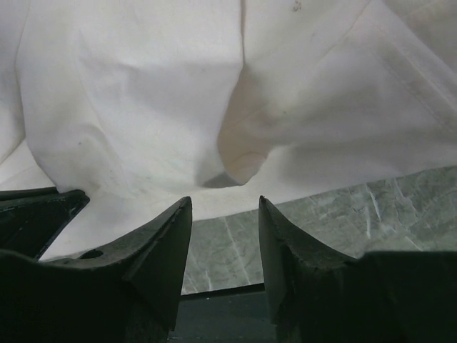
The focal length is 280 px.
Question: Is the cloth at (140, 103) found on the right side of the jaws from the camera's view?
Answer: Nope

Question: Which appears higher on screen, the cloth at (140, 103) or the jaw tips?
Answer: The cloth at (140, 103)

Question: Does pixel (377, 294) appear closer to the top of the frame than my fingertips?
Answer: Nope

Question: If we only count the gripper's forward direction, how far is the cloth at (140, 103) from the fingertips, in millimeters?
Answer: 51 mm

